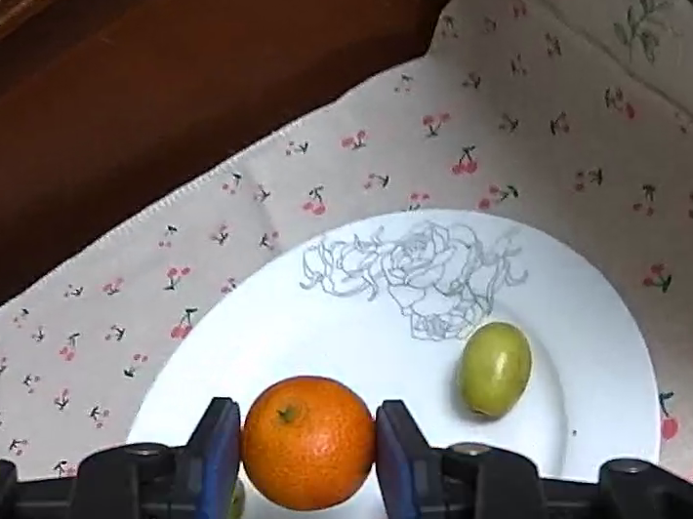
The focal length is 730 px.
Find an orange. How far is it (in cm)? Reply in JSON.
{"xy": [310, 427], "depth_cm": 13.8}
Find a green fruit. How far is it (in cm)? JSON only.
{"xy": [495, 366], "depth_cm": 22.2}
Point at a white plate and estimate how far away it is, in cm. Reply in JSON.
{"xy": [375, 304], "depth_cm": 29.1}
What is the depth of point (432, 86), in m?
0.368
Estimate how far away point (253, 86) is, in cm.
40.7
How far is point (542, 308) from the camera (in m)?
0.244
